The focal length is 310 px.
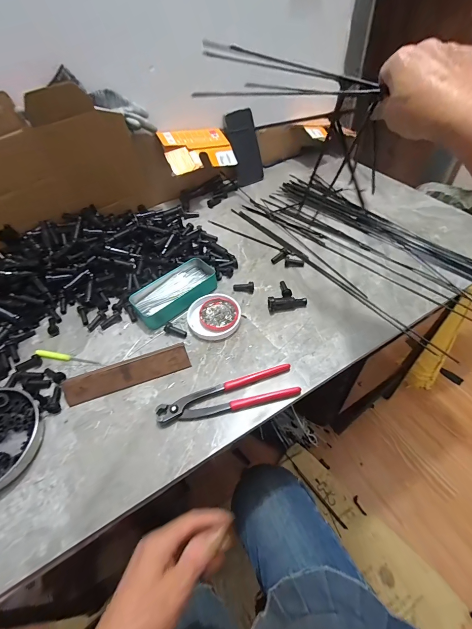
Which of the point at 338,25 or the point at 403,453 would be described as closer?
the point at 338,25

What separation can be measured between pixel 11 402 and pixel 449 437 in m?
1.384

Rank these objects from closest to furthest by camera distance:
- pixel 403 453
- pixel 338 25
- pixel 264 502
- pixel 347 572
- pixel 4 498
pixel 4 498
pixel 347 572
pixel 264 502
pixel 338 25
pixel 403 453

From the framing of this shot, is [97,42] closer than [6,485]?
No

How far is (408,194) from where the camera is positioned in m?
0.755

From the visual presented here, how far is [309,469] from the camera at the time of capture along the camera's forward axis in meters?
1.083

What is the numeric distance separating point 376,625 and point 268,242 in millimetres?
628

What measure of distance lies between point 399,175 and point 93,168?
838mm

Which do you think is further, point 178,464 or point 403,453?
point 403,453

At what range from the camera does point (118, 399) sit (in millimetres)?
455

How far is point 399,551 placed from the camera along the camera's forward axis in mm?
954

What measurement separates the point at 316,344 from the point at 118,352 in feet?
1.050

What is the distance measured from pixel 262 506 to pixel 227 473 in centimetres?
62.1

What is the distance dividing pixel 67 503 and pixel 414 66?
575 mm

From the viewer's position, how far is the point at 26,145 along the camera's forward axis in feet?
2.355

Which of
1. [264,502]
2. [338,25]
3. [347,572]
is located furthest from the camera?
[338,25]

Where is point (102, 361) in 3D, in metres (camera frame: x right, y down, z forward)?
(-0.216, 0.076, 0.499)

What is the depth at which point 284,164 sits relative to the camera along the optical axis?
896 millimetres

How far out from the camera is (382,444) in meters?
1.151

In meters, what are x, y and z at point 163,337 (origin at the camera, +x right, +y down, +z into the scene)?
(-0.121, 0.039, 0.520)

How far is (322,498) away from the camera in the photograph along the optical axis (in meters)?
1.046

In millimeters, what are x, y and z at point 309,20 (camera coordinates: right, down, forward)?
(180, -717, 756)

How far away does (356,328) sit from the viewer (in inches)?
20.08
